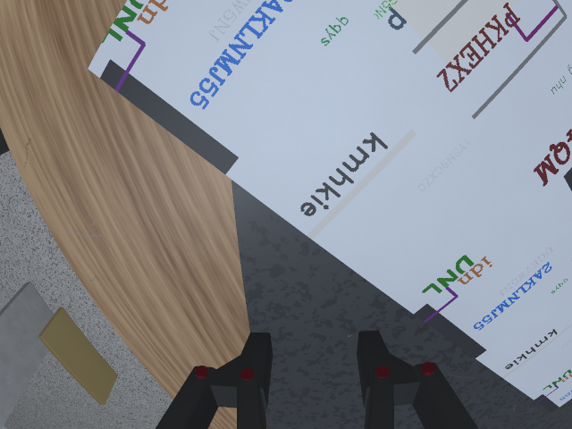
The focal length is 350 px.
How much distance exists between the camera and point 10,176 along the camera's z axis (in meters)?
1.127

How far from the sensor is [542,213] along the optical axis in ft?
0.303

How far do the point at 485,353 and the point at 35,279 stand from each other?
183.0 centimetres

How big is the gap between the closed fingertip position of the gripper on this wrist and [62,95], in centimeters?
12.1

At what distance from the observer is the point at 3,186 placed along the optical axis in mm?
1150

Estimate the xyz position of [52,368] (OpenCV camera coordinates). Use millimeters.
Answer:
(-1518, 983, 1727)

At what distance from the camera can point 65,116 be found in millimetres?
89

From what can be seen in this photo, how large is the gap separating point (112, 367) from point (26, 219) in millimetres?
925

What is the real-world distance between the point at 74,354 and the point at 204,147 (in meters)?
1.805

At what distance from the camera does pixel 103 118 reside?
8.9 cm

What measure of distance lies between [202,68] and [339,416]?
0.157 meters

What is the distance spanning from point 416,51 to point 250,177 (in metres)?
0.055

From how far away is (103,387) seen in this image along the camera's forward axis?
149.4 cm

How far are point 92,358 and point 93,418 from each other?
3.271 ft

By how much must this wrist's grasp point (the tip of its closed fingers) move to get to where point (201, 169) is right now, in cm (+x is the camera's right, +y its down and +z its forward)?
(-3.4, -6.1, -2.7)

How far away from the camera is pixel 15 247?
1292mm

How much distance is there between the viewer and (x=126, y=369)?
1607 mm

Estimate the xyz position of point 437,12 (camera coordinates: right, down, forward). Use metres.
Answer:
(0.037, -0.050, 0.070)

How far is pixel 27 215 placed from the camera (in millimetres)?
1207

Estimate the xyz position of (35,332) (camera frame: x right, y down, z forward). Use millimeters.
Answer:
(-1223, 564, 1309)
